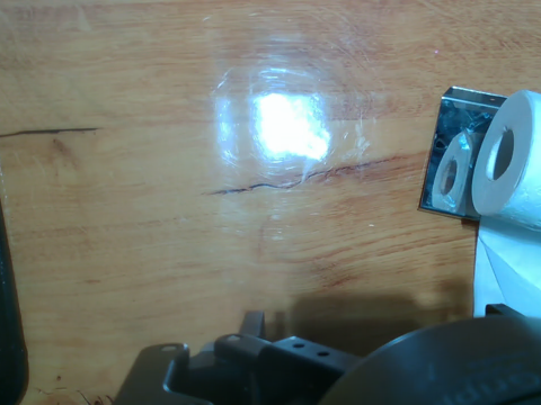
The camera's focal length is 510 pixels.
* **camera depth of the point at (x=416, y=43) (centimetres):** 41.9
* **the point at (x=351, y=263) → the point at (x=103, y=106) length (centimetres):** 24.5
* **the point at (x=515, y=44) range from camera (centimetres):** 41.6
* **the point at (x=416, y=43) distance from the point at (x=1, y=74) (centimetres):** 34.4
